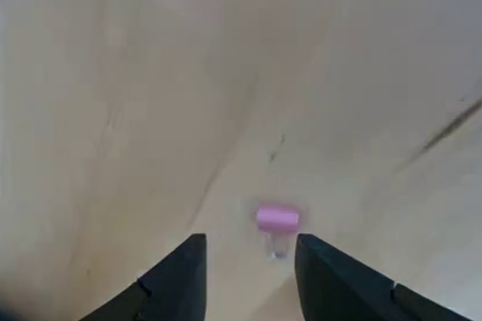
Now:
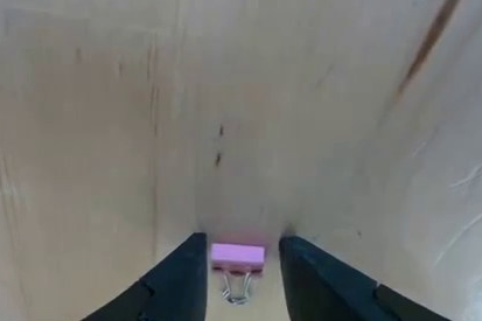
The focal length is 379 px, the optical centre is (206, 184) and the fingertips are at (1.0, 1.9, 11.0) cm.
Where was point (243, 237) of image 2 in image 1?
[285, 202]
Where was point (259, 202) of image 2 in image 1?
[300, 186]
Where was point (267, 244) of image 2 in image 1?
[302, 212]
